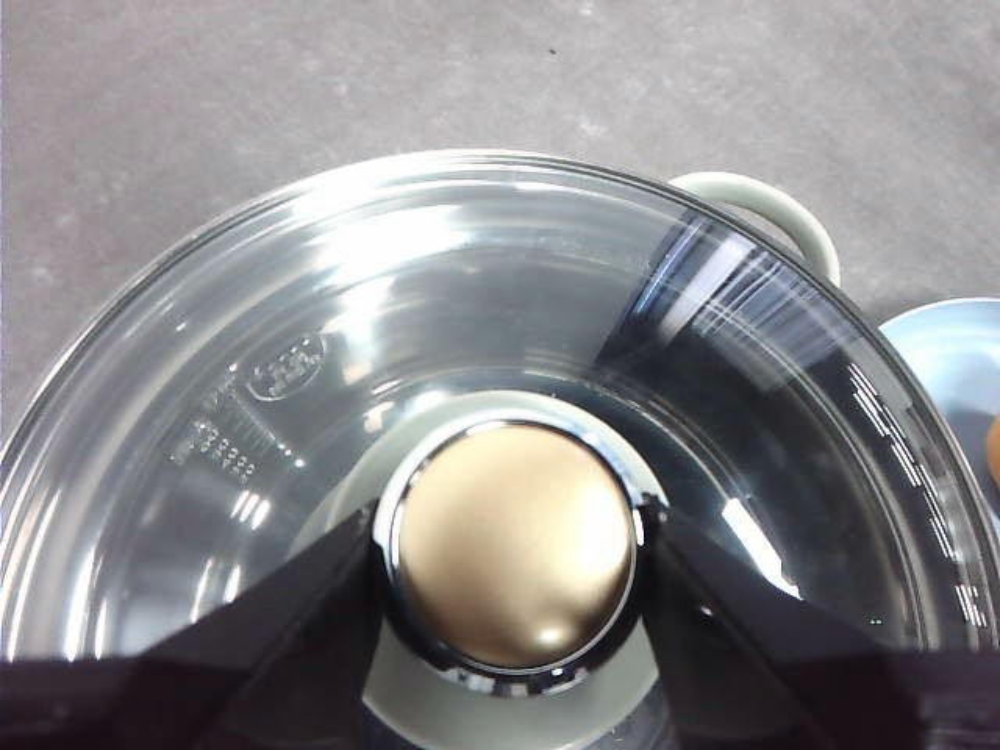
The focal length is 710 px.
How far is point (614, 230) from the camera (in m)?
0.211
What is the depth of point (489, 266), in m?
0.213
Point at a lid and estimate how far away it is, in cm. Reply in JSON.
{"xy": [383, 300], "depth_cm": 20.9}
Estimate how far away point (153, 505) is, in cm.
18.3
